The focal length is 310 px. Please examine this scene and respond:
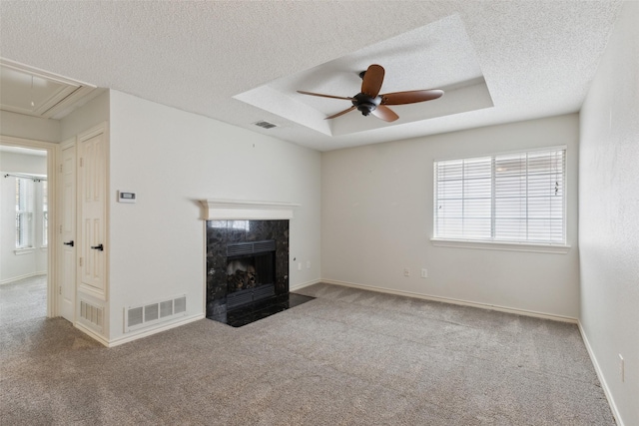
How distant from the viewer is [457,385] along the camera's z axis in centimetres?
231

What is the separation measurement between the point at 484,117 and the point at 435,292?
8.09 feet

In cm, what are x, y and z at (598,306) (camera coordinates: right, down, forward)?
(220, 74, 245)

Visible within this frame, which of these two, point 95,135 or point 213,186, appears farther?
point 213,186

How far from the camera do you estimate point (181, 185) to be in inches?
141

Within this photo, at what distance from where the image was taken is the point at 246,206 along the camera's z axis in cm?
424

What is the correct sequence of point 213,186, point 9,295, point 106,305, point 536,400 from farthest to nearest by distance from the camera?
point 9,295, point 213,186, point 106,305, point 536,400

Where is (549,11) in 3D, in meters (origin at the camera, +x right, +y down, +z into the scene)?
(1.34, -1.18, 1.81)

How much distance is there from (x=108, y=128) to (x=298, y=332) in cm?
281

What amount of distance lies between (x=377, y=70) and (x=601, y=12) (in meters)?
1.34

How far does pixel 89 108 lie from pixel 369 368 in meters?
3.82

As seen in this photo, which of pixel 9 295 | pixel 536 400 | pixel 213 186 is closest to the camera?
pixel 536 400

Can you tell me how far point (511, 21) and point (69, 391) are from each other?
3874 millimetres

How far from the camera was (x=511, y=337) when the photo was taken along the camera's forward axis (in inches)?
125

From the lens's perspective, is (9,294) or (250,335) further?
(9,294)

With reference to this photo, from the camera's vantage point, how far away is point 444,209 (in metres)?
4.54

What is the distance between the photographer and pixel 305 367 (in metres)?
2.57

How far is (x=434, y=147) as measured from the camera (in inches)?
178

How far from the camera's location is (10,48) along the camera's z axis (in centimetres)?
222

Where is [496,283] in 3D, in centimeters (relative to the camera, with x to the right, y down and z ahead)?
(231, 92, 404)

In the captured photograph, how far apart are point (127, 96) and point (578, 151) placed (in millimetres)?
4913

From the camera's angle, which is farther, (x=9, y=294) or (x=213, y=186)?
(x=9, y=294)

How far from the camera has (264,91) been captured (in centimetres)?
353
